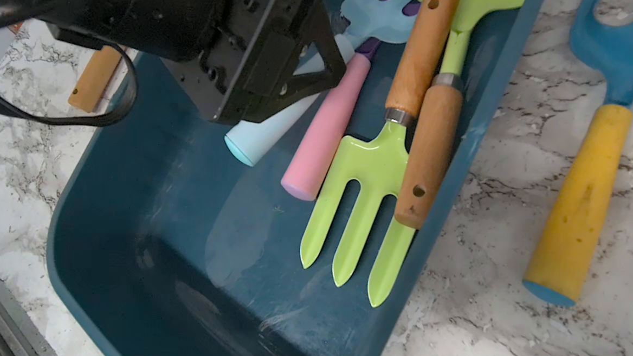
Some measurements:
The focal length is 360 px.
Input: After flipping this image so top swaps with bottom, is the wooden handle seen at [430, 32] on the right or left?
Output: Right.
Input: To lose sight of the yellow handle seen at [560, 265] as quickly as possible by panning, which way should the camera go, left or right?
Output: Left.
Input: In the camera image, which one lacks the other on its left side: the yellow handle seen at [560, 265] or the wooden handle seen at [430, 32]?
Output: The wooden handle.
